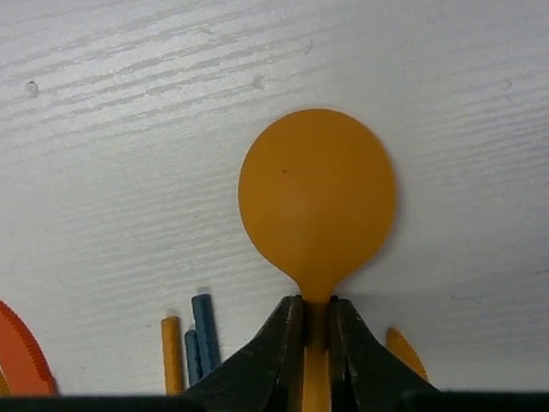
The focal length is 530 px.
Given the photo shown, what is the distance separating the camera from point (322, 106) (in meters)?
0.140

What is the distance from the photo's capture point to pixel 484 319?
140mm

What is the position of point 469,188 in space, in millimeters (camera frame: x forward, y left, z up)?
(135, -52, 5)

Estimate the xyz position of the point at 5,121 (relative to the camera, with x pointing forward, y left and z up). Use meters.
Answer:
(0.157, 0.077, 0.024)

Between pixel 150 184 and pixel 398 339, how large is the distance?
0.083m

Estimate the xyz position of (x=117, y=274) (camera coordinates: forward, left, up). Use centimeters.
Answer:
(15.9, 4.6, -2.0)

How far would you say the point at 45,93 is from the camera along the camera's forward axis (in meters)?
0.154

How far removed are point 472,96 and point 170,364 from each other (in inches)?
4.52

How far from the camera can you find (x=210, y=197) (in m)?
0.149

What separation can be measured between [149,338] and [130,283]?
0.018 metres

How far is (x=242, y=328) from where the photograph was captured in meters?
0.154

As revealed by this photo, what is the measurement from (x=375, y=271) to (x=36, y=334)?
108 millimetres

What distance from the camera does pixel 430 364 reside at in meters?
0.145

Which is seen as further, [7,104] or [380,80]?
[7,104]

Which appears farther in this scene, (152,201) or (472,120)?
(152,201)

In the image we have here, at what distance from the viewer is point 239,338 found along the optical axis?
155mm

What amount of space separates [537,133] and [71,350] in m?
0.150

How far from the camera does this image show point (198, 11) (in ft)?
0.465

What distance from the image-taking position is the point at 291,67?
140 mm

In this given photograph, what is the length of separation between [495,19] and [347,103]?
4.2 centimetres
